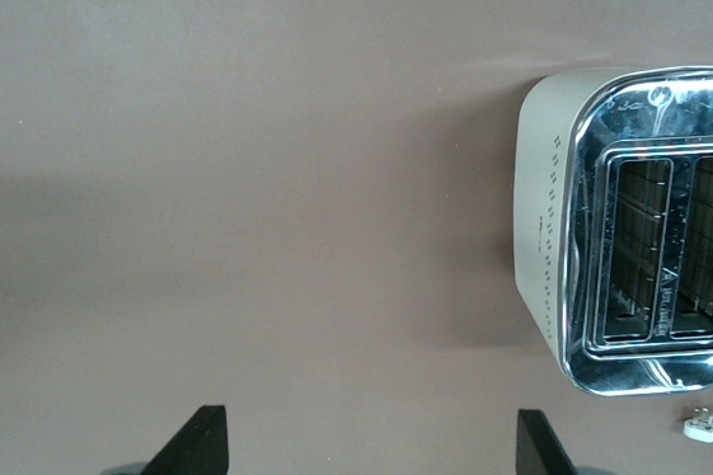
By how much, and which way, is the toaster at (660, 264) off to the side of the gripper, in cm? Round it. 20 centimeters right
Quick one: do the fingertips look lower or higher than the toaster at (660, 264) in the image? lower
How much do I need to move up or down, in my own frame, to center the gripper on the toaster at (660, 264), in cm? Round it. 2 centimeters up
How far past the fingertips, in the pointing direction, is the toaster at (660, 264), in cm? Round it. 19 centimeters
